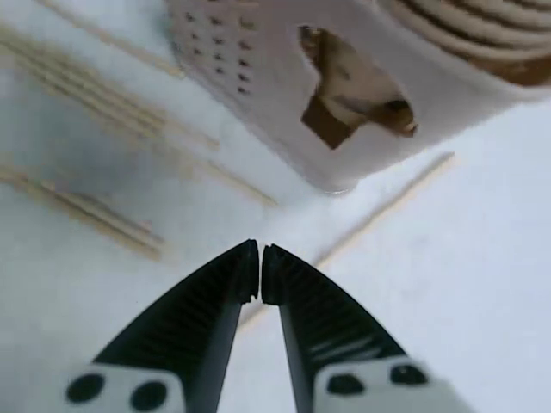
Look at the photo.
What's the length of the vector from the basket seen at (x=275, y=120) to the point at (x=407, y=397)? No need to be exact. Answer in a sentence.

The distance of the basket seen at (x=275, y=120) from the point at (x=407, y=397) is about 6 in.

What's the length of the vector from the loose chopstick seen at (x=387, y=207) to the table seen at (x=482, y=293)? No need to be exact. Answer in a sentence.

The distance of the loose chopstick seen at (x=387, y=207) from the table seen at (x=482, y=293) is about 3 in.

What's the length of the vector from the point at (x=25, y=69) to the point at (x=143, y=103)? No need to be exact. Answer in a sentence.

The distance of the point at (x=25, y=69) from the point at (x=143, y=103) is about 3 in.

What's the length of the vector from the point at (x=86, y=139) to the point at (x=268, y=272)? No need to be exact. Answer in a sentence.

The distance of the point at (x=86, y=139) from the point at (x=268, y=272) is about 6 in.

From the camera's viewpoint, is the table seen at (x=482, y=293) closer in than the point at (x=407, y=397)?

no

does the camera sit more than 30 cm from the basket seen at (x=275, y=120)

no

